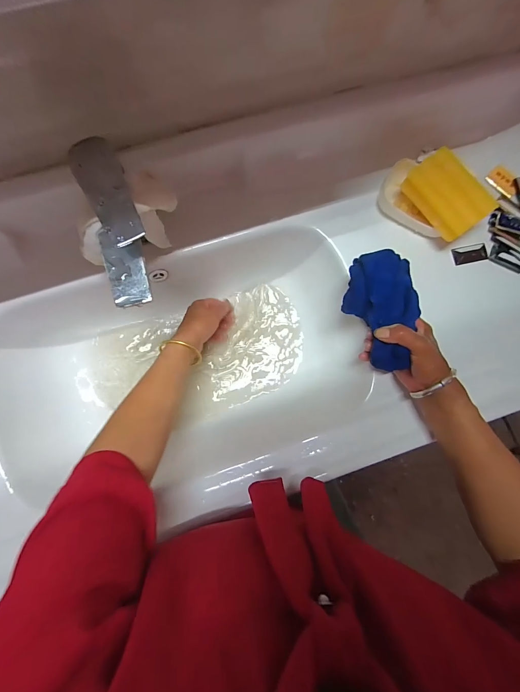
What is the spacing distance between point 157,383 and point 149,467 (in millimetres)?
95

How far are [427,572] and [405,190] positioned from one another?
141.1cm

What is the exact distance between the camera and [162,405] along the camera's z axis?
351 mm

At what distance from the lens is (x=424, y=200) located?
41.3 cm

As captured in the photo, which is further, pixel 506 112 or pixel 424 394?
pixel 506 112

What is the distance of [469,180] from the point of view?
407 mm

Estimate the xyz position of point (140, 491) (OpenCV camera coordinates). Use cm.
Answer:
(-11.3, 13.8, 27.9)

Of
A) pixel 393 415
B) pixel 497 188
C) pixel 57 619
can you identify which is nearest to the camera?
pixel 57 619

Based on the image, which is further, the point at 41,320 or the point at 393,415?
the point at 41,320

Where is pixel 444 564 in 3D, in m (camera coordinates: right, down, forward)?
(0.711, 0.847, 1.127)

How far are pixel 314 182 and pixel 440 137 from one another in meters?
0.207

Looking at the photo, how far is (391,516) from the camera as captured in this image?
1.241 meters

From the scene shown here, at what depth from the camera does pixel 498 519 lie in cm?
30.2

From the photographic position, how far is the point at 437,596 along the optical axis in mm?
212

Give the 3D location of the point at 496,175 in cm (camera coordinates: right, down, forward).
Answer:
(36.2, -26.0, 46.8)

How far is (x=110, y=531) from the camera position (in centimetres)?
23.5

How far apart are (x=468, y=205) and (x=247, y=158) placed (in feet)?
0.980

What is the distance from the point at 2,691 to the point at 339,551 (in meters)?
0.212

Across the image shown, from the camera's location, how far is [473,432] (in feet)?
1.098

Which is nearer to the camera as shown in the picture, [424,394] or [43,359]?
[424,394]

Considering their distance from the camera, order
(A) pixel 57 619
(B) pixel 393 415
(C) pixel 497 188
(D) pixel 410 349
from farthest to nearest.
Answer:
(C) pixel 497 188 → (B) pixel 393 415 → (D) pixel 410 349 → (A) pixel 57 619

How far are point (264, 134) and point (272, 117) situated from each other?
2.1 cm

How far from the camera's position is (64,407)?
1.575 feet
